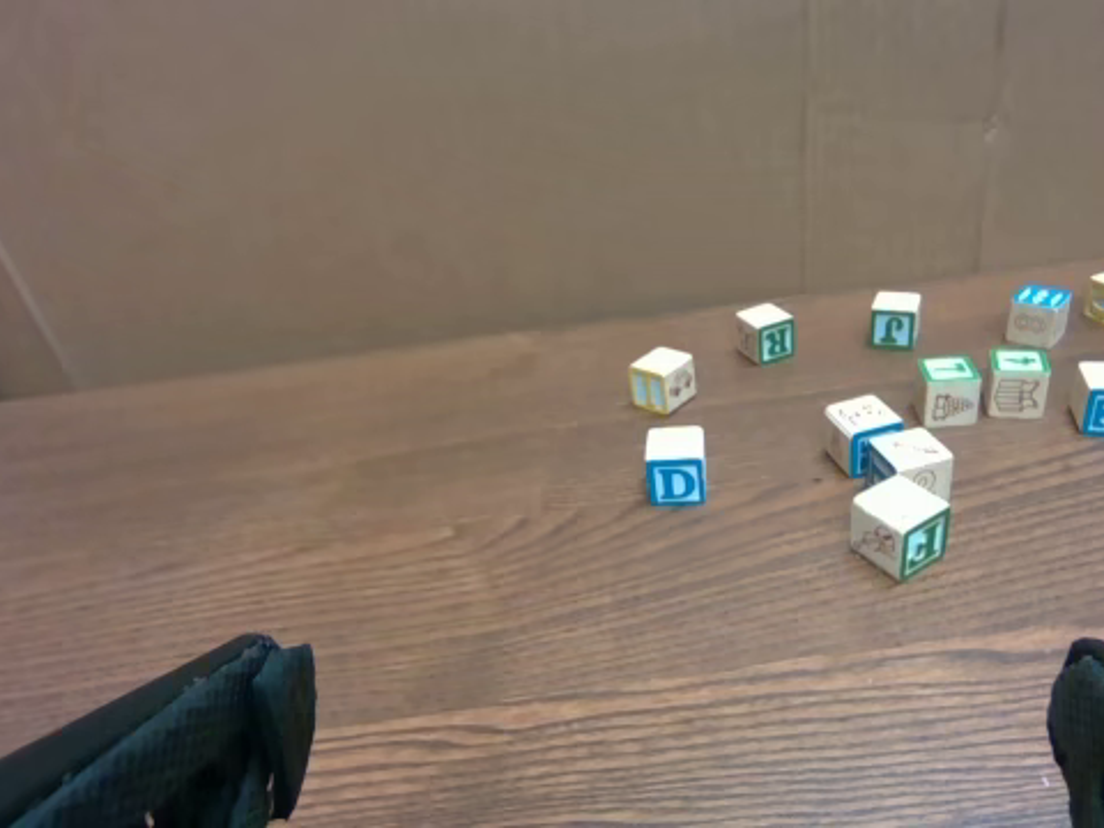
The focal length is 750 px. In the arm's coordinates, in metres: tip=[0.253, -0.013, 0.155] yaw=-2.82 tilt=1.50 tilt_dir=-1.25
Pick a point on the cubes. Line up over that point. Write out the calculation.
Cubes: at (902, 527)
Going straight down, the gripper lands: below the image
Error right in the image ~ 0.095 m
Error up in the image ~ 0.188 m
Image right, in the arm's axes = (cos(yaw), sin(yaw)) = (cos(-2.82), sin(-2.82)) = (-0.949, -0.316)
Image up, in the arm's axes = (-sin(yaw), cos(yaw)) = (0.316, -0.949)
Move = error right * image right + error up * image up = 0.095 * (-0.949, -0.316) + 0.188 * (0.316, -0.949) = (-0.031, -0.208) m
Goal = tip + move = (0.253, -0.013) + (-0.031, -0.208) = (0.222, -0.221) m
Length of the move = sqrt((-0.031)**2 + (-0.208)**2) = 0.210 m
Lined up already (within 0.02 m)? 0.210 >= 0.02, so no
